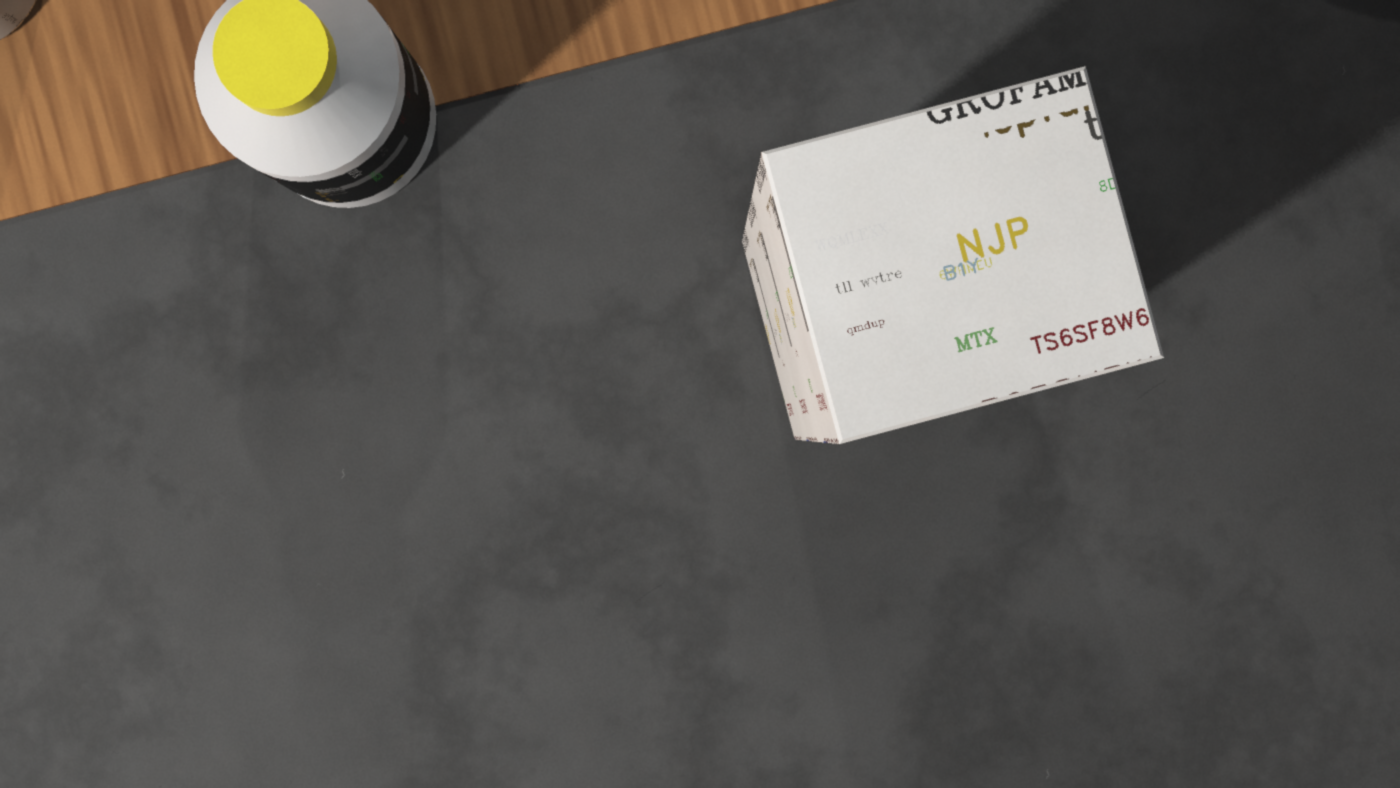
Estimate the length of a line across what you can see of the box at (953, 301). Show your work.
Actual size ≈ 6.4 cm
Edge pixels: (904, 115), (981, 405)
Apparent size = √((981 − 904)² + (405 − 115)²) = 300 px
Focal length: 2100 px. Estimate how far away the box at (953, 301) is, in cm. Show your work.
Distance = focal length × actual size / apparent size = 2100 × 6.4 / 300 = 44.8 cm
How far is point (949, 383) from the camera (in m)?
0.45
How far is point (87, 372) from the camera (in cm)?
66.0
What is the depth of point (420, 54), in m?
0.66
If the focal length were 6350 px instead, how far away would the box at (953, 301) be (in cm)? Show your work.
Distance = focal length × actual size / apparent size = 6350 × 6.4 / 300 = 135.5 cm
